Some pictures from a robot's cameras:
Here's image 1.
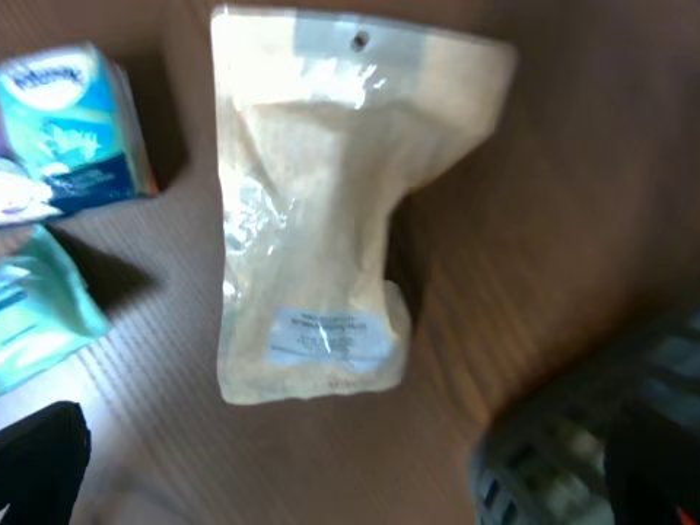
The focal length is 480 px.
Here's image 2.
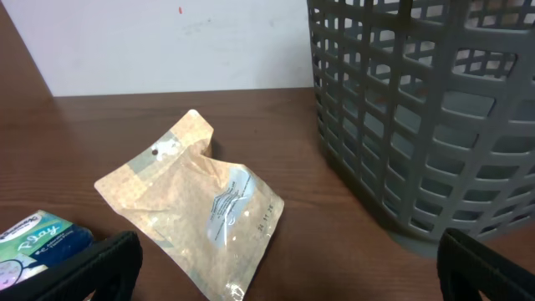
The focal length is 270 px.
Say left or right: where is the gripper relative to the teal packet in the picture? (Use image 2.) right
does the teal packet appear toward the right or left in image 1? left
